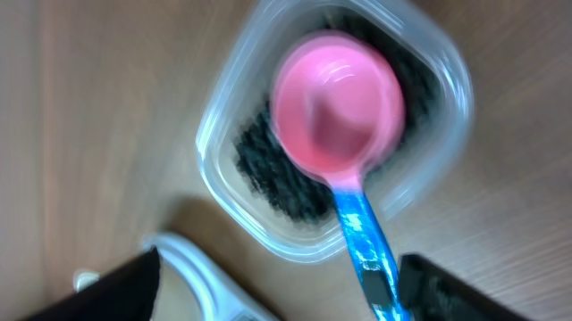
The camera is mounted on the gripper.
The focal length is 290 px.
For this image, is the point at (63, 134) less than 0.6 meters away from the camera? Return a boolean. True
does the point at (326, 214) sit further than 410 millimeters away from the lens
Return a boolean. False
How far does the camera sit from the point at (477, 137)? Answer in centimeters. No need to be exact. 18 centimeters
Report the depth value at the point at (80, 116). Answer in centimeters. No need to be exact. 38 centimeters
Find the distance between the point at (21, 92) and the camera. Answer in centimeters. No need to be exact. 40 centimeters
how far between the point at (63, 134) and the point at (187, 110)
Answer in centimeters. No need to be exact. 26 centimeters
